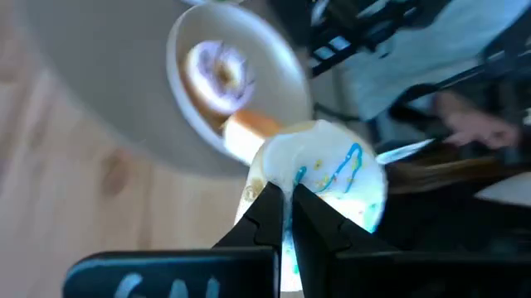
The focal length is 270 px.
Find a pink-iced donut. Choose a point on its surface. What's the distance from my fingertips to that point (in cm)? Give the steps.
Where the fingertips would meet: at (292, 198), depth ≈ 11.0 cm
Pink-iced donut: at (218, 71), depth ≈ 28.6 cm
Ahead = object depth − fingertip depth = 28.6 − 11.0 = 17.6 cm
Right of the fingertips ≈ -6.2 cm
Down from the fingertips ≈ -10.4 cm
Straight-line distance = √(ahead² + right² + down²) = √(17.6² + (-6.2)² + (-10.4)²) = 21.4 cm
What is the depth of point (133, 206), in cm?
22.9
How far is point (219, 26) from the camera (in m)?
0.335
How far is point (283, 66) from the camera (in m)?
0.396
